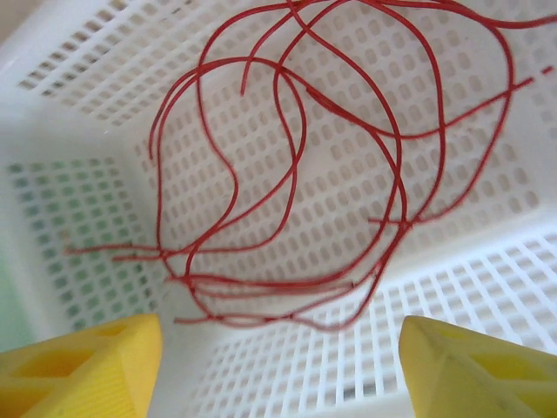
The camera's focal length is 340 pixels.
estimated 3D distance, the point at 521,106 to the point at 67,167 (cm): 30.2
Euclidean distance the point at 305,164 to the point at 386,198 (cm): 6.2
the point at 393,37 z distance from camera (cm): 22.1
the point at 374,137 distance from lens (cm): 22.9
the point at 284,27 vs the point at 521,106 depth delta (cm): 4.6
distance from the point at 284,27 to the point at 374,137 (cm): 9.9
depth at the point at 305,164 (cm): 24.8
